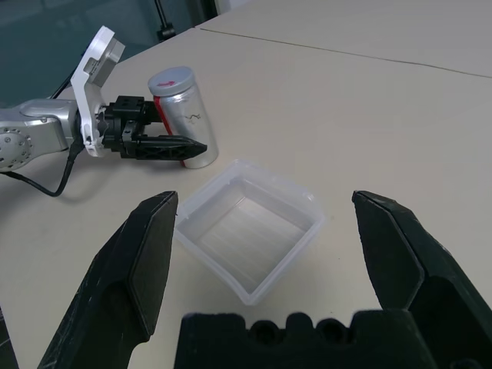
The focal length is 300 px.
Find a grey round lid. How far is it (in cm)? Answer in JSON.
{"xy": [171, 81], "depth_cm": 32.2}
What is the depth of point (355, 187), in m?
0.30
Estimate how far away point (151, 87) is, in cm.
32.7
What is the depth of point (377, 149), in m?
0.33
